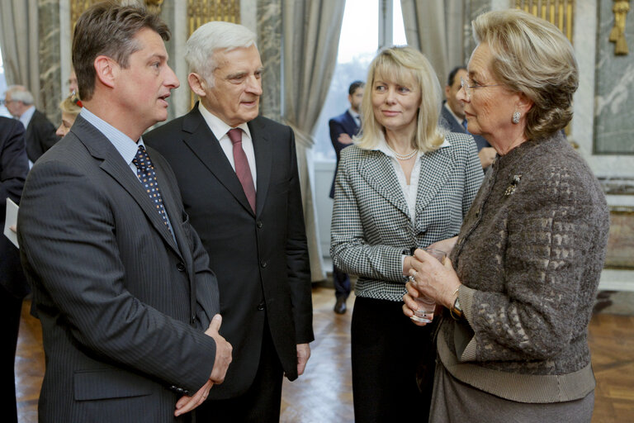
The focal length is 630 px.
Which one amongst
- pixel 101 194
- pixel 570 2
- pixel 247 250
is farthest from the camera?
pixel 570 2

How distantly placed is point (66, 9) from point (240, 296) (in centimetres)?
586

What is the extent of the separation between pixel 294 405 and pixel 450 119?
6.76 feet

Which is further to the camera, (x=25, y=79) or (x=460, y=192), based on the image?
(x=25, y=79)

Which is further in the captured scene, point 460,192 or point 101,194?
point 460,192

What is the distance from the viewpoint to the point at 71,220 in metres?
1.46

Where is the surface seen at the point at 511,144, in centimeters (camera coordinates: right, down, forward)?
(52, -18, 168)

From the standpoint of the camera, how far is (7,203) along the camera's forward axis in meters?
2.51

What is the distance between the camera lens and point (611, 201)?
19.3ft

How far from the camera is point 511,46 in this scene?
5.17ft

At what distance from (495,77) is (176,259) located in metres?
0.97

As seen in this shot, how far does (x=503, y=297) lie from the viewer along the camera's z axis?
1.53 metres

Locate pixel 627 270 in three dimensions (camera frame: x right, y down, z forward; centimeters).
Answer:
(286, 54, 582)

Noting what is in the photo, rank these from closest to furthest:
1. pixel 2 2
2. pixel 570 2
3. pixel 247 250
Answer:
1. pixel 247 250
2. pixel 570 2
3. pixel 2 2

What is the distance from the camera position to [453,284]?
1.65 meters

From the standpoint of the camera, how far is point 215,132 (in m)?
2.30

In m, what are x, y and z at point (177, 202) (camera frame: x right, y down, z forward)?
(-0.42, -0.03, 1.91)

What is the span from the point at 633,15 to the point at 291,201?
467cm

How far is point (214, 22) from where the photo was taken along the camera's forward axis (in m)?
2.34

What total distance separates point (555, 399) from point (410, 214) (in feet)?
3.16

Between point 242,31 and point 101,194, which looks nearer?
point 101,194

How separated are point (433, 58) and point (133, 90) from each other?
4798 millimetres

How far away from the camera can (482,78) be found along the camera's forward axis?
5.41ft
